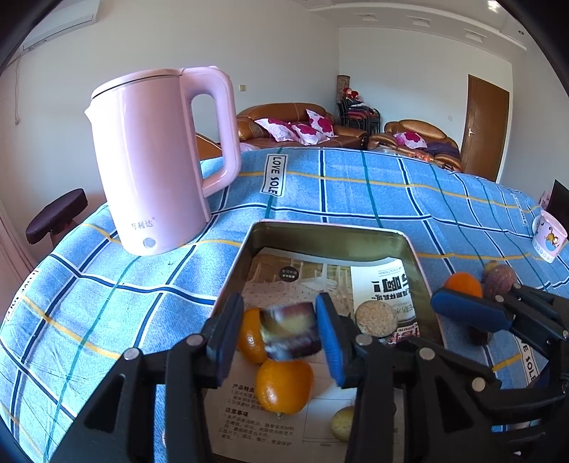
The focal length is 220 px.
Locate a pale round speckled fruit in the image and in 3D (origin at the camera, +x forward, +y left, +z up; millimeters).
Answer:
(376, 317), at (133, -68, -51)

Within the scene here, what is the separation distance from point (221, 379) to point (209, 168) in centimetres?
37.3

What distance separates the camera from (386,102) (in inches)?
121.07

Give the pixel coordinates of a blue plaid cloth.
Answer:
(356, 199)

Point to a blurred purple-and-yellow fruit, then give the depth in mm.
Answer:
[292,331], 101 mm

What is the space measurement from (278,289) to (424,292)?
12.6 centimetres

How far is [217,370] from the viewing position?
0.220 feet

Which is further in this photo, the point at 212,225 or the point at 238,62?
the point at 238,62

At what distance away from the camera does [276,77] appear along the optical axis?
7.837 feet

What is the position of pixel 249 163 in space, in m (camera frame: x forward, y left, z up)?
(0.359, 0.051, 0.139)

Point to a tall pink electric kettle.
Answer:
(160, 160)

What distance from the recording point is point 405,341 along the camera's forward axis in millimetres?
81

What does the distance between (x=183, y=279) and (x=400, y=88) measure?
4496 mm

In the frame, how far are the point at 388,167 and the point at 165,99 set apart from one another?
0.364 metres

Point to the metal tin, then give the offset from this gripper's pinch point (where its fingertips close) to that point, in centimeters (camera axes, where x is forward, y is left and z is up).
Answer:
(331, 231), offset (7.2, -5.1, 4.6)

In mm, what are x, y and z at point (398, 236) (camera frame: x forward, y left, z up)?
(184, -113, 6)

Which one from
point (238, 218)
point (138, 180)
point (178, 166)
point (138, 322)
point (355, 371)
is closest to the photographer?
point (355, 371)

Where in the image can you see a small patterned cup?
(549, 240)

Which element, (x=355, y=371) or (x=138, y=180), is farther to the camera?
(x=138, y=180)

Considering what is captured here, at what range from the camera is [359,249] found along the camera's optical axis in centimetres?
20.6

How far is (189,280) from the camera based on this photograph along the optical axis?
196 mm

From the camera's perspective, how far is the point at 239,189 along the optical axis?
0.336 meters

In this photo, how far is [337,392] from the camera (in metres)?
0.118
